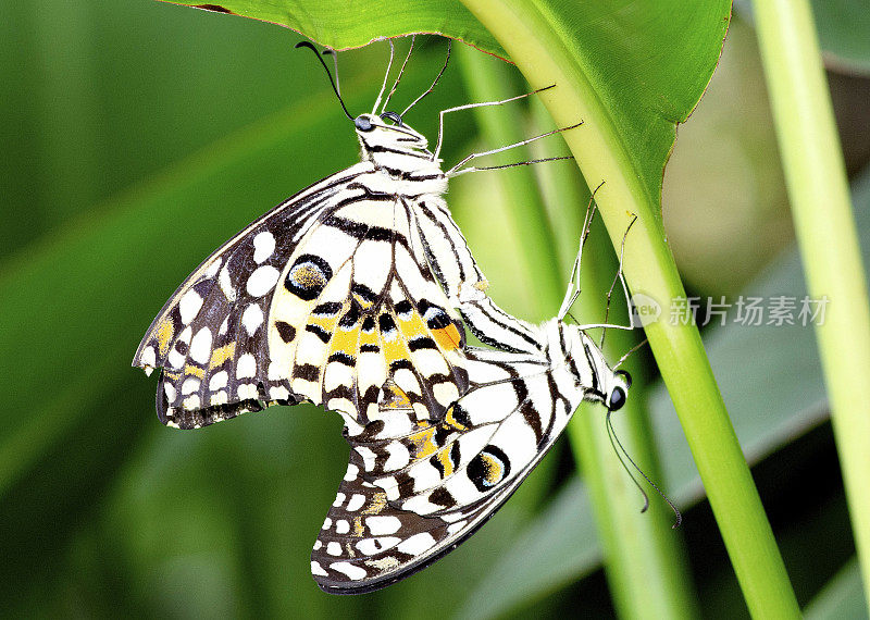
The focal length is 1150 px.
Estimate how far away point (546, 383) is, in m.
0.147
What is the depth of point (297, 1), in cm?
11.9
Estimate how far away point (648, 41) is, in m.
0.120
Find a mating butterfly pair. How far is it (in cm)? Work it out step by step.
Position in the image: (376, 356)
Edges: (250, 225), (507, 495)
Size in pixels = √((507 - 250)² + (495 - 225)²) = 373 px
Actual size ≈ 4.8 cm
Distance from the camera = focal length × actual size / size in pixels = 1150 × 4.8 / 373 = 14.8 cm
